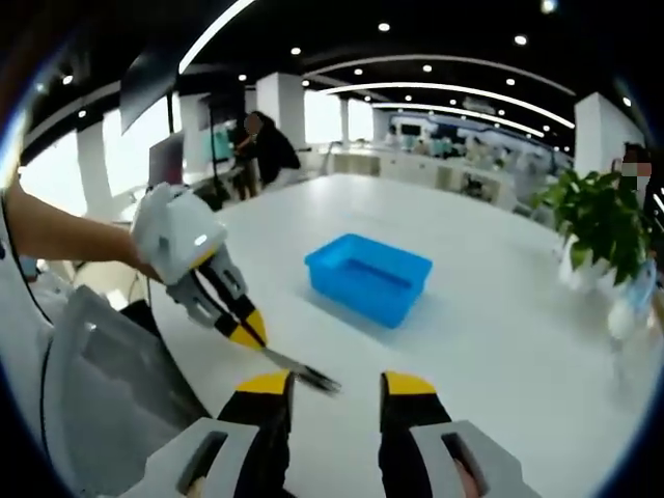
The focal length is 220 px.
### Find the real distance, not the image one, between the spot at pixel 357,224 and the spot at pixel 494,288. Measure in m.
About 0.375 m

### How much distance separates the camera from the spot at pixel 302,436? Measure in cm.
About 16.5 cm

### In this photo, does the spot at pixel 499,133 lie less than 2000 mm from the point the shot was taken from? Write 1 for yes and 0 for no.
0

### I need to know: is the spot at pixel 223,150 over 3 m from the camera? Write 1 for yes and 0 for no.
0

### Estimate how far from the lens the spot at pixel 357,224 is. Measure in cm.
About 57.8 cm

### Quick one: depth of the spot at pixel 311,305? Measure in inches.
About 12.8 in

